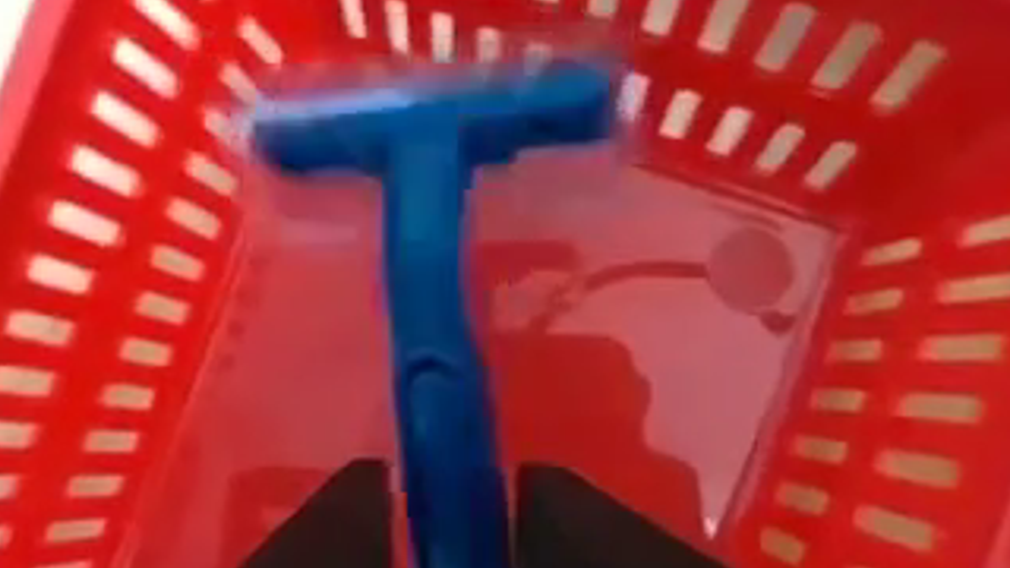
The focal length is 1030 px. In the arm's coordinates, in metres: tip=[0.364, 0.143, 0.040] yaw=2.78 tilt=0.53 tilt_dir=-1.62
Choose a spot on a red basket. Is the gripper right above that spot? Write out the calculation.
Red basket: at (809, 310)
Where the gripper would land: (459, 516)
Error right in the image ≈ 0.047 m
Error up in the image ≈ 0.028 m
Image right, in the arm's axes = (cos(yaw), sin(yaw)) = (cos(2.78), sin(2.78)) = (-0.935, 0.354)
Image up, in the arm's axes = (-sin(yaw), cos(yaw)) = (-0.354, -0.935)
Move = error right · image right + error up · image up = 0.047 · (-0.935, 0.354) + 0.028 · (-0.354, -0.935) = (-0.054, -0.010) m
Goal = tip + move = (0.364, 0.143) + (-0.054, -0.010) = (0.310, 0.133) m
Distance to move = √((-0.054)² + (-0.010)²) = 0.055 m
Lined up (within 0.02 m)? 0.055 ≥ 0.02, so no
